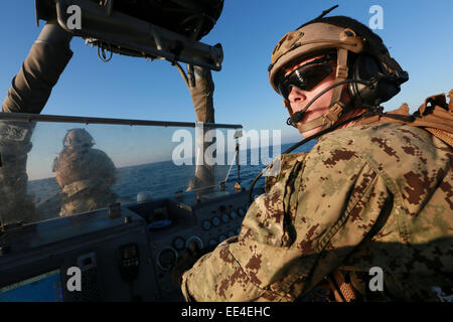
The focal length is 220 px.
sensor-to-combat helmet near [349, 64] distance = 43.4 centimetres
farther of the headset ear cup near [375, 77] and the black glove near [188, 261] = The black glove
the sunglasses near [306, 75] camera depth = 42.8 centimetres
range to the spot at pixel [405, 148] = 26.9 centimetres
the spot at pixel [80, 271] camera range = 50.0 centimetres
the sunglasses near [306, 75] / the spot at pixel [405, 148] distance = 22.9 centimetres
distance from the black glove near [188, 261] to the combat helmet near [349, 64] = 53.1 centimetres
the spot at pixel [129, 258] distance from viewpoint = 56.1 centimetres
